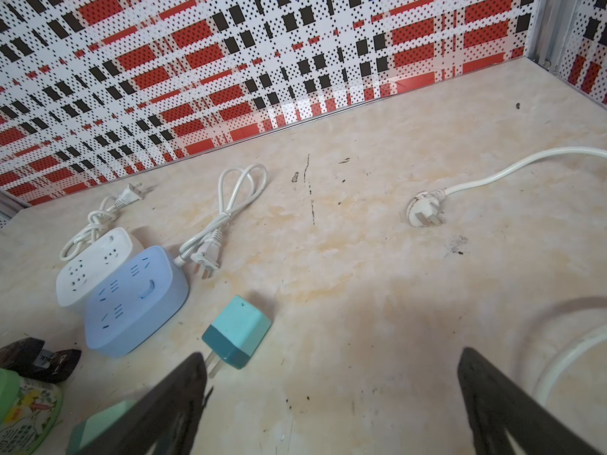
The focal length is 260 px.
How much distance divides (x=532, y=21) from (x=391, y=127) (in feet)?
0.941

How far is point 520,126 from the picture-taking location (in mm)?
279

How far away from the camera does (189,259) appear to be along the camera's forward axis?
34.6 centimetres

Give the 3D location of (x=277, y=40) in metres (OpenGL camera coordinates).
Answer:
(-0.043, 0.305, -0.443)

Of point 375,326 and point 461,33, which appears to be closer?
point 375,326

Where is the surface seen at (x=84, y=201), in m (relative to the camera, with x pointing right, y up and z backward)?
(-0.463, 0.054, -0.594)

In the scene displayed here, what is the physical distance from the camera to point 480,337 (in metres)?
0.174

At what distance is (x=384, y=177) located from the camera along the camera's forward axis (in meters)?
0.310

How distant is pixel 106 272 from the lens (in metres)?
0.340

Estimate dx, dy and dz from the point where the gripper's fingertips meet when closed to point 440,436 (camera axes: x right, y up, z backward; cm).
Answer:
(7.6, -7.4, -5.8)

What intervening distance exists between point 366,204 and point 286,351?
0.554 ft

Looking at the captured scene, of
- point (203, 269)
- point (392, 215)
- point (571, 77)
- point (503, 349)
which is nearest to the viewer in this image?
point (503, 349)

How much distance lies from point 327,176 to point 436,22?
31.1cm

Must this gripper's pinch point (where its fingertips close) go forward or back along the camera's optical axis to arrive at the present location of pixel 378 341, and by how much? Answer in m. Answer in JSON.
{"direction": "forward", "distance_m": 0.105}

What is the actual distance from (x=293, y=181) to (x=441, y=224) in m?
0.210

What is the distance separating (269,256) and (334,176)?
13.6 centimetres

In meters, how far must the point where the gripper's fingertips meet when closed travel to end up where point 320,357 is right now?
0.127

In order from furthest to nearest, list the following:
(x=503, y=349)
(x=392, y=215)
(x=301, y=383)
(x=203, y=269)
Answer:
1. (x=203, y=269)
2. (x=392, y=215)
3. (x=301, y=383)
4. (x=503, y=349)

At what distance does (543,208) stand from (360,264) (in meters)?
0.173

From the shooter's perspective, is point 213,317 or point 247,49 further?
point 247,49

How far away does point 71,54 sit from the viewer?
0.483 metres

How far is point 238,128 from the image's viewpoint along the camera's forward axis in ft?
1.870

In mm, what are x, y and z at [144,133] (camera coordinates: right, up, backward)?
(-344, 194, -591)

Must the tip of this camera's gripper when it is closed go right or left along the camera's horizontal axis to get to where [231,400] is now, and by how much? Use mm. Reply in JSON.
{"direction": "left", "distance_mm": 66}

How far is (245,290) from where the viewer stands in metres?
0.281

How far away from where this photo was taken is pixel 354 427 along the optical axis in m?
0.173
